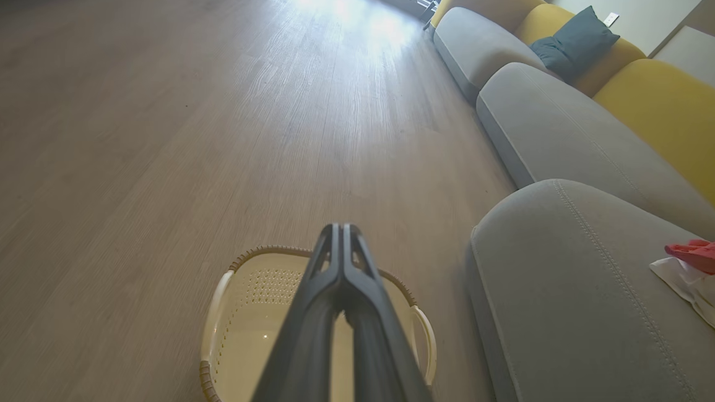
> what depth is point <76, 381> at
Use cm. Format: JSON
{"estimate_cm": 37.1}
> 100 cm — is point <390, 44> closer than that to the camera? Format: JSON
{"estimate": false}
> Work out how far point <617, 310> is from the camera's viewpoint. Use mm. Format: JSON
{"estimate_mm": 416}
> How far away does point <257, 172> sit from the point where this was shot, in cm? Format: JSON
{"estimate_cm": 75.4}
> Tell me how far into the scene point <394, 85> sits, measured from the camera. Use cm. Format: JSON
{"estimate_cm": 150.8}
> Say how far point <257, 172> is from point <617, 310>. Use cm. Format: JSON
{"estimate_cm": 73.4}
